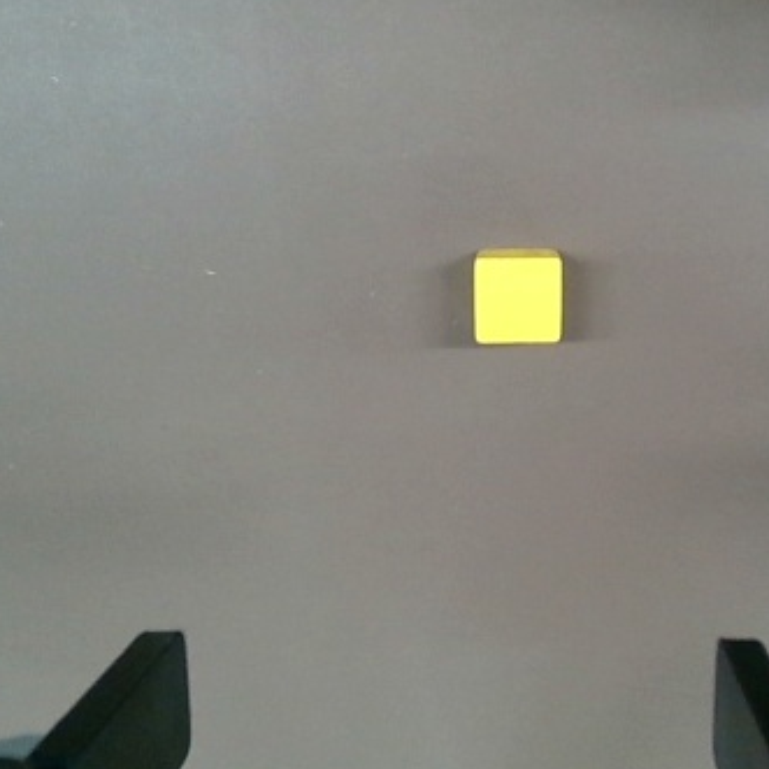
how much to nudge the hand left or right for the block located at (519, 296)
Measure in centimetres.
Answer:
Right 1.4 cm
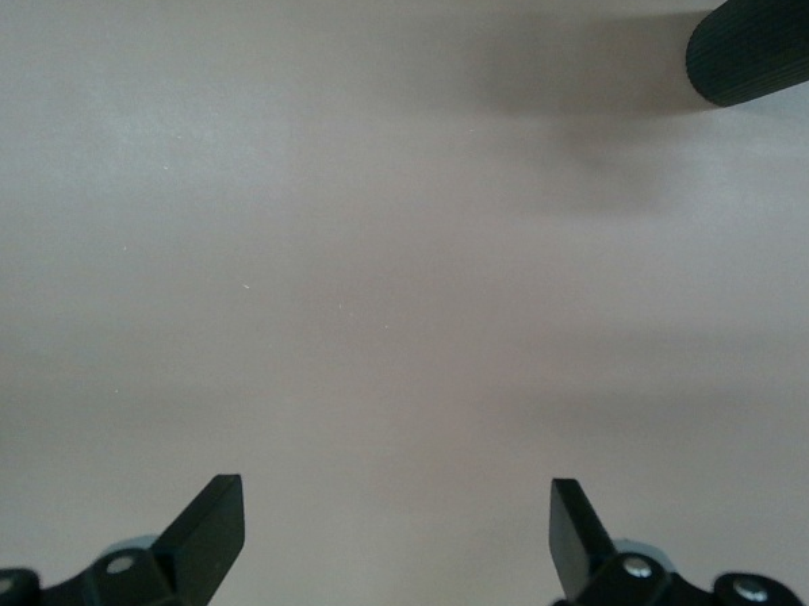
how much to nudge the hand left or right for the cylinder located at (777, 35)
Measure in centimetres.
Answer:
Right 26.6 cm
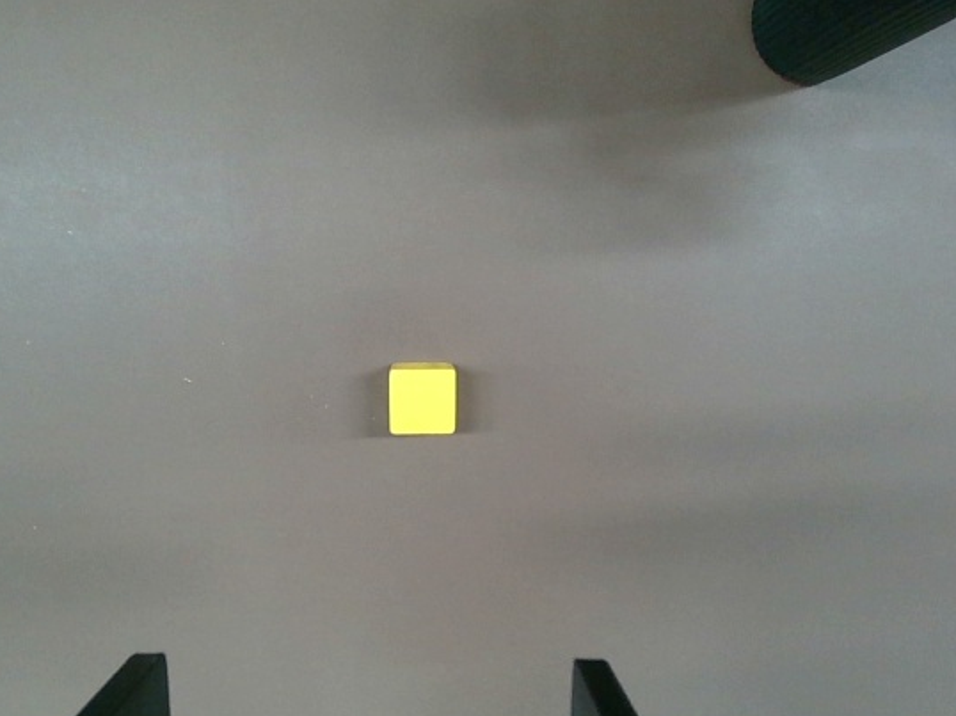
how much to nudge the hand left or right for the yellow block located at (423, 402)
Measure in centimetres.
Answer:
Right 1.5 cm
